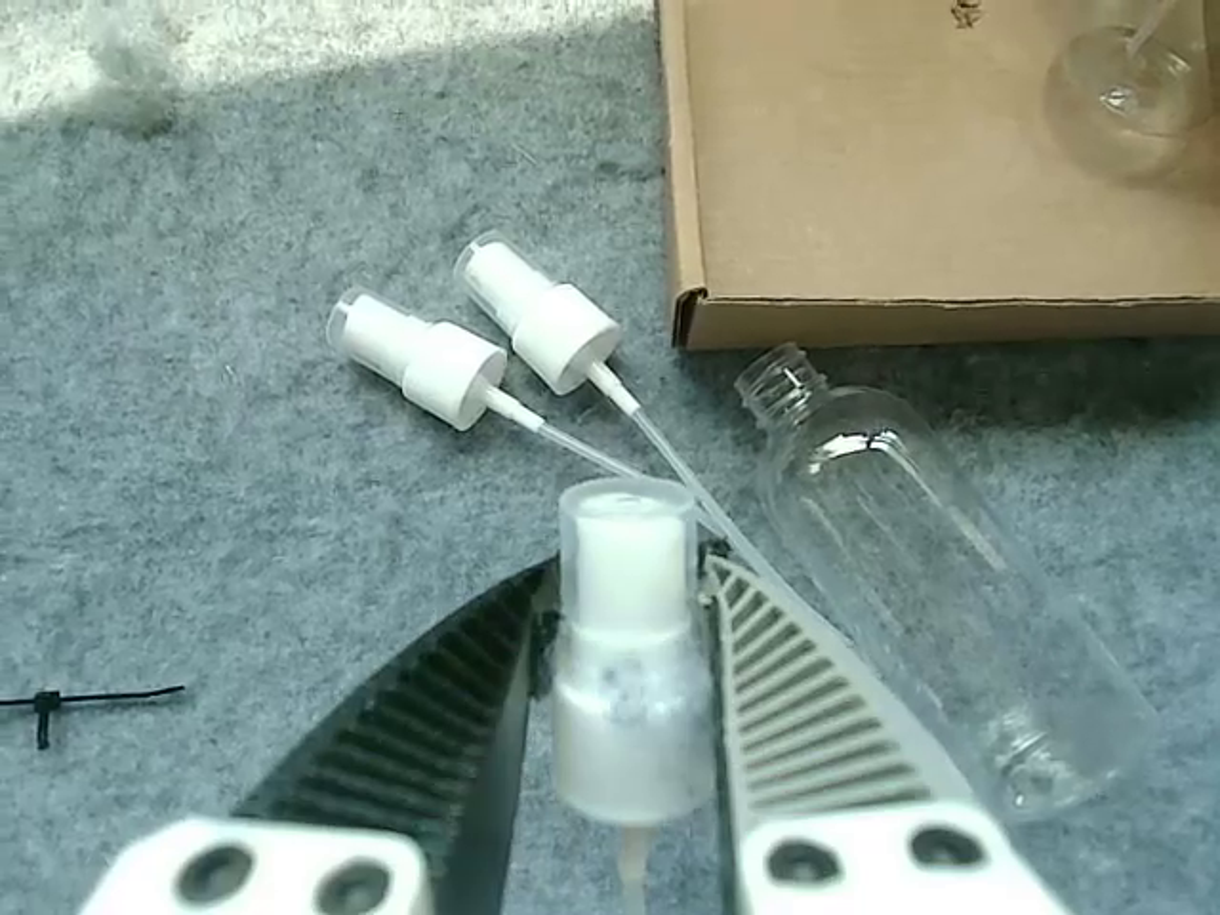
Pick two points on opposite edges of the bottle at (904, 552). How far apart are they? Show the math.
Physical size ~ 13.0 cm
Opposite edges: (752, 364), (1097, 792)
Size in the image = sqrt((1097 - 752)**2 + (792 - 364)**2) = 550 px
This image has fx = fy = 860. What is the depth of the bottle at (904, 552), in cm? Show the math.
Distance from the camera = focal length * physical size / size in the image = 860 * 13.0 / 550 = 20.3 cm
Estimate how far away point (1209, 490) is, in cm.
21.3
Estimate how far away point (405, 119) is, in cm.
23.7
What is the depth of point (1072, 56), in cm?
22.8
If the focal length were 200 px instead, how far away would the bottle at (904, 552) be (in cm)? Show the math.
Distance from the camera = focal length * physical size / size in the image = 200 * 13.0 / 550 = 4.7 cm
